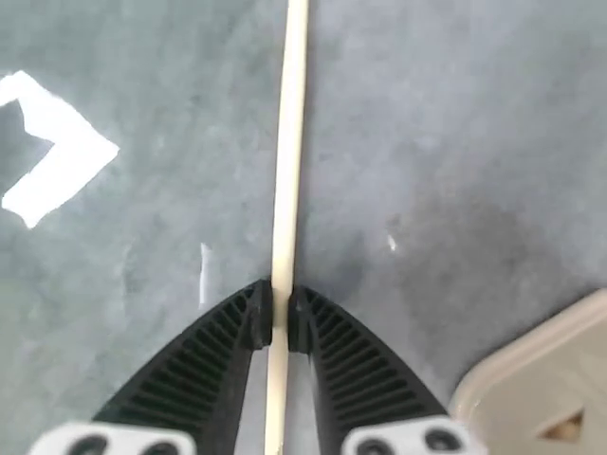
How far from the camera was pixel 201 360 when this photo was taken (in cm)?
9.5

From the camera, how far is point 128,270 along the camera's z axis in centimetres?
11.7

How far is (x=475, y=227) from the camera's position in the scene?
122 millimetres

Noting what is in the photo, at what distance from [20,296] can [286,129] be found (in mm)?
86

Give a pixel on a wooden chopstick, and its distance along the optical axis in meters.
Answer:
(288, 142), 0.109 meters

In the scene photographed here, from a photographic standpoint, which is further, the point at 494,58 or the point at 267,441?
the point at 267,441

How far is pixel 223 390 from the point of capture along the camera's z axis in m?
0.09

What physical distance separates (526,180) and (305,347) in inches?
2.99

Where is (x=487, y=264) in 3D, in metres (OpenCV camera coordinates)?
(0.051, 0.011, 0.125)

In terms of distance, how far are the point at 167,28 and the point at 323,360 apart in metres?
0.09

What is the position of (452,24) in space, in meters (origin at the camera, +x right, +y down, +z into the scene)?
(0.035, -0.051, 0.107)

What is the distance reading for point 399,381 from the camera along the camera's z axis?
9.0 centimetres

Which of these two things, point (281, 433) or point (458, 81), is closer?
point (458, 81)

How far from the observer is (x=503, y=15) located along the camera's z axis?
0.11 m

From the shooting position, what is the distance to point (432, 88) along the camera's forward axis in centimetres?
11.1

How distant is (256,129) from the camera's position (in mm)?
110

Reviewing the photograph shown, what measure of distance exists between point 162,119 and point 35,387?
8.7 cm
